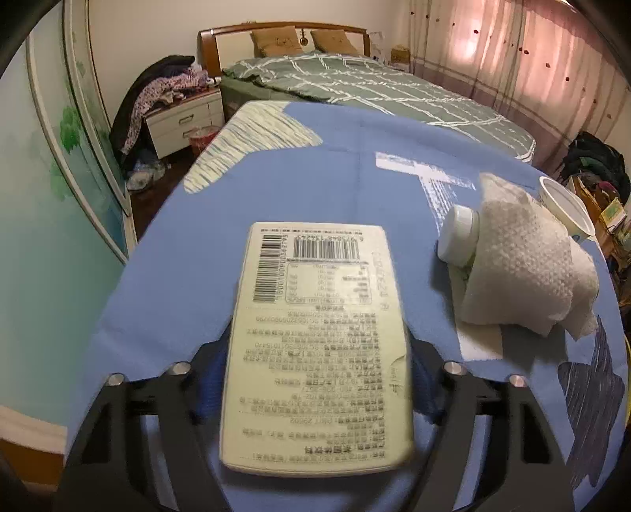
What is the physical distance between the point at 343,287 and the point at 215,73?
7.284ft

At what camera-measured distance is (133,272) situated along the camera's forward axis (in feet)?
0.460

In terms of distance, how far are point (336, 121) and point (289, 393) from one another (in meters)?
0.282

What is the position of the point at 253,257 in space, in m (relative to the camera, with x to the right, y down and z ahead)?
(-0.028, -0.001, 0.111)

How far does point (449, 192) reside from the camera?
20.4cm

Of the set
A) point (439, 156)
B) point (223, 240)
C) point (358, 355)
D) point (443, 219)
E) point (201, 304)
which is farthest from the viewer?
point (439, 156)

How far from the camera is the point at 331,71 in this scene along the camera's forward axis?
141.5 cm

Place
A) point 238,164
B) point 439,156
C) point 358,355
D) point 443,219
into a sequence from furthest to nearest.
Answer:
point 439,156 → point 238,164 → point 443,219 → point 358,355

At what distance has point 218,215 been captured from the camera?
0.174 m

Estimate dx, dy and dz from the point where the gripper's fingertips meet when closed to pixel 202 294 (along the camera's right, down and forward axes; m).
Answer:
(-0.066, -0.014, 0.004)

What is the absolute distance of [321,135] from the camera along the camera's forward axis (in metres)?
0.242

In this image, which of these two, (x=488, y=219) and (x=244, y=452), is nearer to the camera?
(x=244, y=452)

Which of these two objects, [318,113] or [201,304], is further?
[318,113]

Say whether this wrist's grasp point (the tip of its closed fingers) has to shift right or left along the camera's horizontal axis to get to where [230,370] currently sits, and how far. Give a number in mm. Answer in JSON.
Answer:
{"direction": "left", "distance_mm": 30}

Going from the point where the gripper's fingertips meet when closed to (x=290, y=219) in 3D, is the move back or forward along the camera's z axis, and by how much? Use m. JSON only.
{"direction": "forward", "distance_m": 0.041}

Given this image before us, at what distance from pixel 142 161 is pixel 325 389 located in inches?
78.17

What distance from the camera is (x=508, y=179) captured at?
232mm

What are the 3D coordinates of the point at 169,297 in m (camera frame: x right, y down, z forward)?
(-0.089, 0.023, 0.132)

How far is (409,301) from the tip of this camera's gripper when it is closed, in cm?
5.9

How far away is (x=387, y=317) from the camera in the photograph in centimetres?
9.6

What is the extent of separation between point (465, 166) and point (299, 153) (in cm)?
20.0

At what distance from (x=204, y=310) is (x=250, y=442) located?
8.4 cm

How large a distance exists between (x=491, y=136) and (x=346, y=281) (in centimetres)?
136.2

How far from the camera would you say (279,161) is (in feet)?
0.712

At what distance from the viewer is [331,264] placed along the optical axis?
11.1cm

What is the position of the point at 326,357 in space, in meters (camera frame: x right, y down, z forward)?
(0.005, 0.036, 0.086)

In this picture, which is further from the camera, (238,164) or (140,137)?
(140,137)
